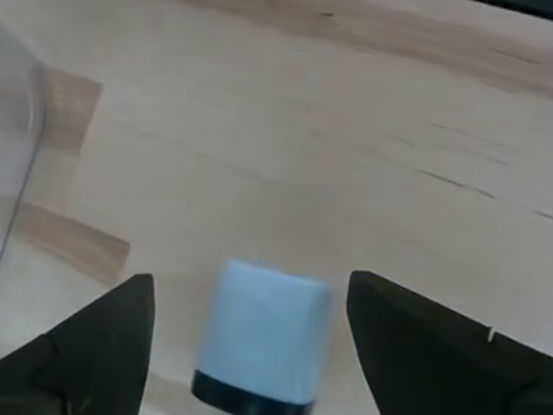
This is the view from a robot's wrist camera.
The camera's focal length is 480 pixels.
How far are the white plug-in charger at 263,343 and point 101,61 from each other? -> That's roughly 10.1 cm.
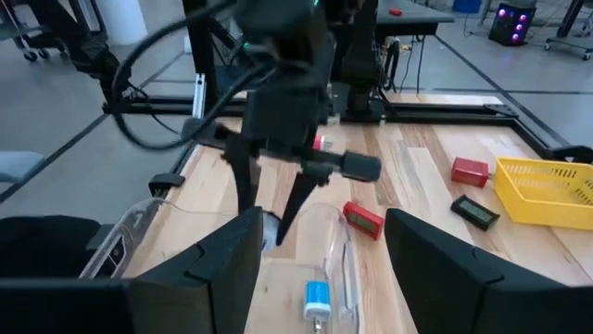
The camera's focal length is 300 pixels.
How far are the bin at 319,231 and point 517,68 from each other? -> That's roughly 428.6 cm.
